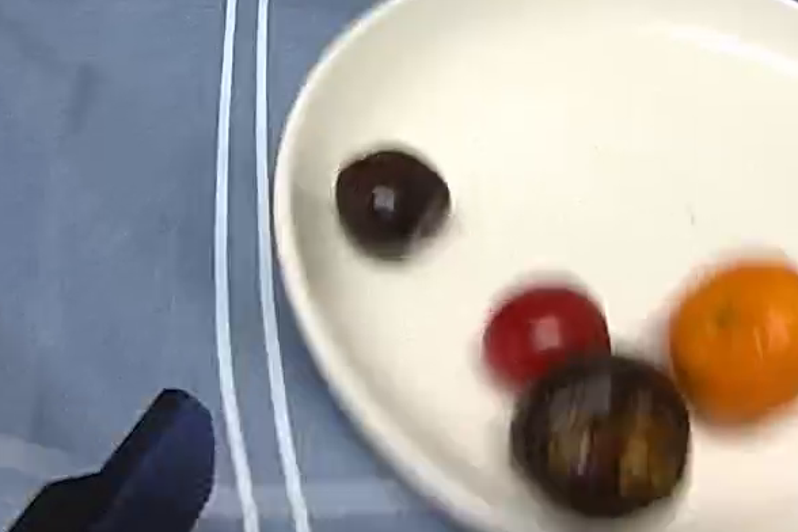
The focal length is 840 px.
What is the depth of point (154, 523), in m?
0.088
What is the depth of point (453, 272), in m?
0.242
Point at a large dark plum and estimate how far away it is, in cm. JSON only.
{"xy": [599, 437], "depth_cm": 17.6}
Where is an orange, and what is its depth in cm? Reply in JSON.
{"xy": [751, 339], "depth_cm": 20.4}
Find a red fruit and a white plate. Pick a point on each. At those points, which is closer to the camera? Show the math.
Red fruit: pixel (546, 335), depth ≈ 19.9 cm
White plate: pixel (658, 61), depth ≈ 31.6 cm
Compare the depths: 19.9 < 31.6
Answer: red fruit
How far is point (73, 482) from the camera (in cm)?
8.3
